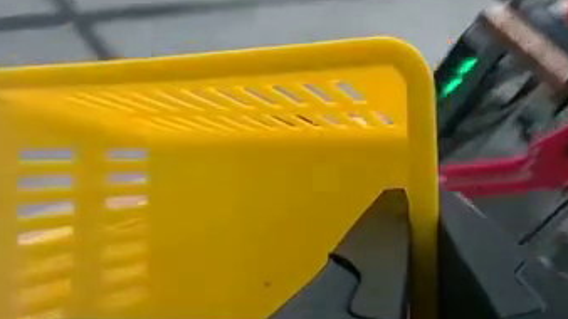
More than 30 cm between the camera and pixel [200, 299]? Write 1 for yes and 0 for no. 0
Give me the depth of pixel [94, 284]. ~16.8 cm.
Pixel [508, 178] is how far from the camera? ~46.3 cm.
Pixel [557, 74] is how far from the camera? ~127.3 cm.
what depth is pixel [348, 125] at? ~15.7 cm.
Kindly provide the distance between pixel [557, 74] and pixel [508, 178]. ~97.3 cm.
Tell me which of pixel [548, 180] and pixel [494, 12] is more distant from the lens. Pixel [494, 12].
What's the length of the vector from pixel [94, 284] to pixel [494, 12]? ~140.7 cm.
